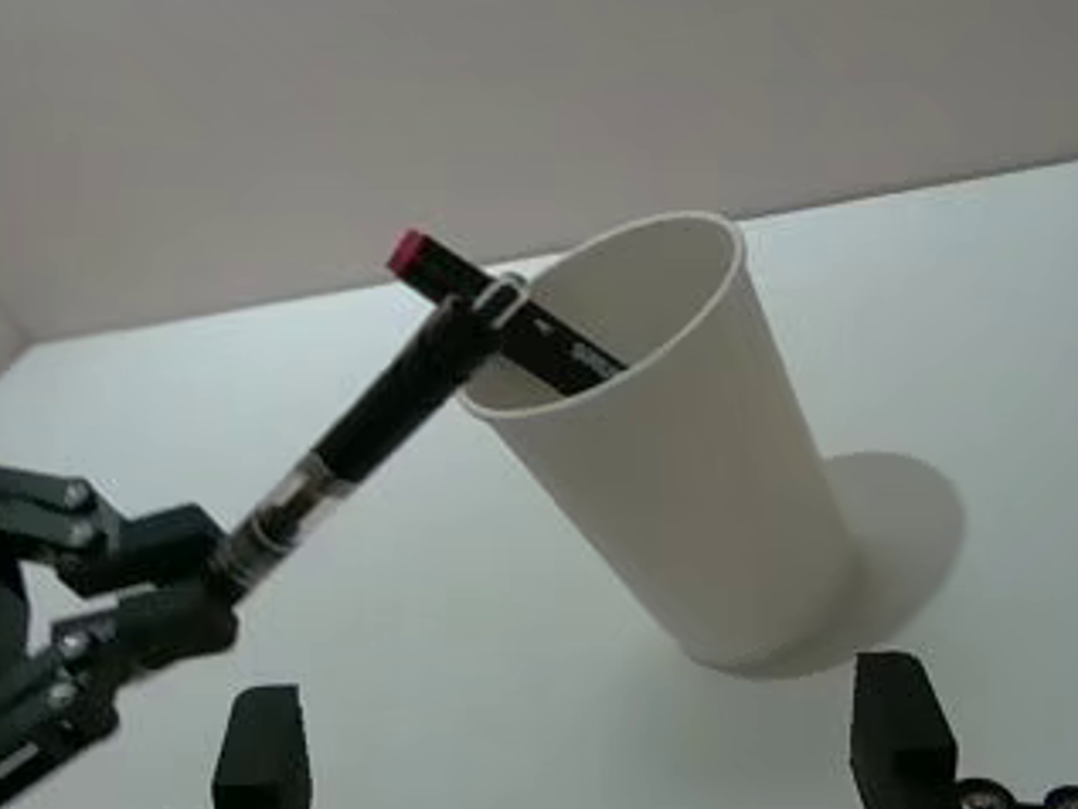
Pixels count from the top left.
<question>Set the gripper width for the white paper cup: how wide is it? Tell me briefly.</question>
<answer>It measures about 7.0 centimeters.</answer>
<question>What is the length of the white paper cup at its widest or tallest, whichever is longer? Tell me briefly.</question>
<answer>My estimate is 12.6 centimeters.</answer>
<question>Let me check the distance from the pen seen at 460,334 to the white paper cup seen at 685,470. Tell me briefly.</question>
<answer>Estimated: 12.9 centimeters.</answer>
